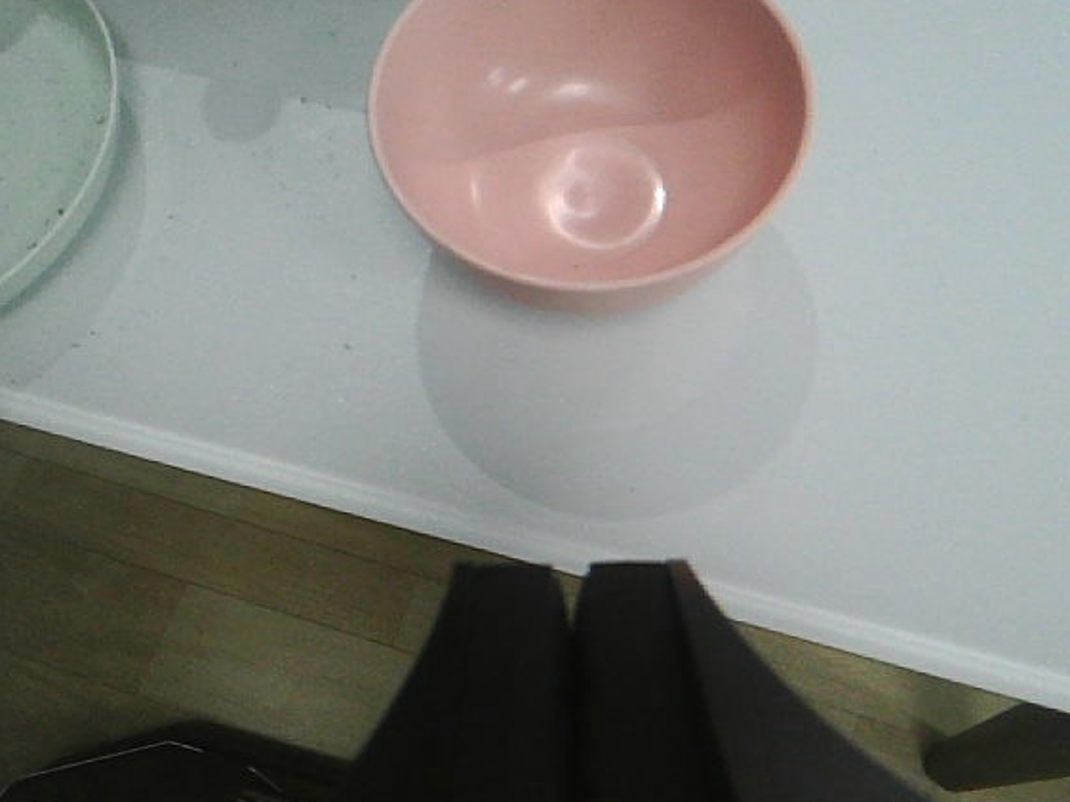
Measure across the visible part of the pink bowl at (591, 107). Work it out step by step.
Physical span ≈ 13.0 cm
Edges: (370, 125), (806, 125)
Apparent span = 806 - 370 = 436 px
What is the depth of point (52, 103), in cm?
35.3
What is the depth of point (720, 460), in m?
0.30
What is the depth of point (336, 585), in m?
1.07
